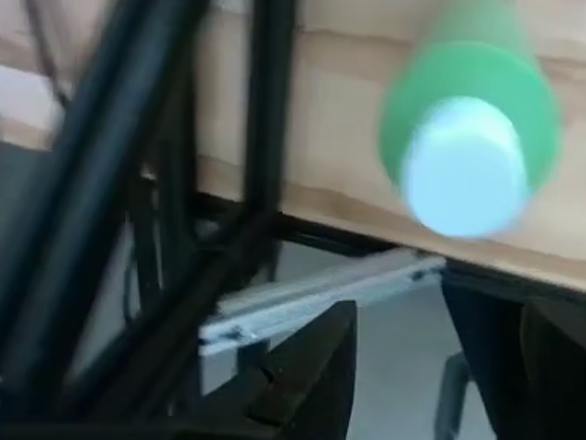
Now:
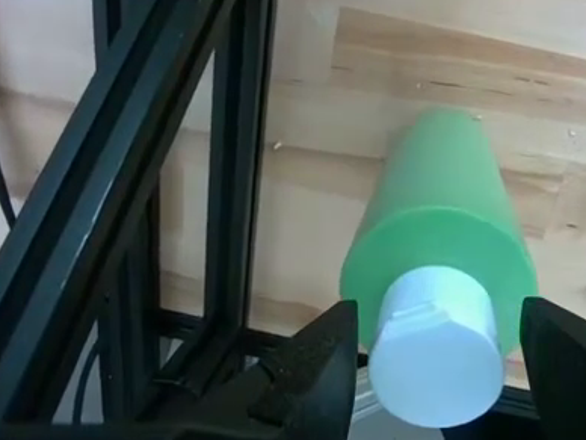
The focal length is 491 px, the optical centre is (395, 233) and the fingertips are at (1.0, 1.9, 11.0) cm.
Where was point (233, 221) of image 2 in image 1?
[268, 104]
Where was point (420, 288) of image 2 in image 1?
[454, 116]
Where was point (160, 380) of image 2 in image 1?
[204, 247]
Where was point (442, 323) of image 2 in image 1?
[472, 134]
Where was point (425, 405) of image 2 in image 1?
[450, 210]
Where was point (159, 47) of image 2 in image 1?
out of view
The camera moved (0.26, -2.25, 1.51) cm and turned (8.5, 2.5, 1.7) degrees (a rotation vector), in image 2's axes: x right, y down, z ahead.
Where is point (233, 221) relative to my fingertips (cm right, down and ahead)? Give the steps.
Same point in image 1: (268, 104)
Lens distortion: small
Without the rotation = (268, 104) rotated by (-8.5, -2.5, -1.7) degrees = (246, 182)
Shift in y = 182 - 221 = -39 px
Pixels from centre = 182 - 233 = -51 px
Depth = (focal length * move down - pixels from centre * move ahead) / shift = (491 * (-2.25) - (-51) * 1.51) / (-39) = (-1104.75 - (-77.01)) / (-39) = -1027.74 / (-39) = 26.4 cm
Right of the camera = (x - centre x) * depth / focal length = (233 - 395) * 26.4 / 491 = -8.7 cm
Down from the camera = (y - centre y) * depth / focal length = (221 - 233) * 26.4 / 491 = -0.6 cm
Offset = (right, down, depth) - fingertips = (-8.7, -0.6, 26.4) - (1.0, 1.9, 11.0) = (-9.7, -2.5, 15.4) cm
Would closing now pinch that exact spot? no
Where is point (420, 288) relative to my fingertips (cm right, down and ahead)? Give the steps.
Same point in image 1: (454, 116)
Lens distortion: small
Without the rotation = (454, 116) rotated by (-8.5, -2.5, -1.7) degrees = (429, 190)
Shift in y = 190 - 288 = -98 px
Pixels from centre = 190 - 233 = -43 px
Depth = (focal length * move down - pixels from centre * move ahead) / shift = (491 * (-2.25) - (-43) * 1.51) / (-98) = (-1104.75 - (-64.93)) / (-98) = -1039.82 / (-98) = 10.6 cm
Right of the camera = (x - centre x) * depth / focal length = (420 - 395) * 10.6 / 491 = 0.5 cm
Down from the camera = (y - centre y) * depth / focal length = (288 - 233) * 10.6 / 491 = 1.2 cm
Offset = (right, down, depth) - fingertips = (0.5, 1.2, 10.6) - (1.0, 1.9, 11.0) = (-0.5, -0.7, -0.4) cm
Would closing now pinch that exact spot? yes
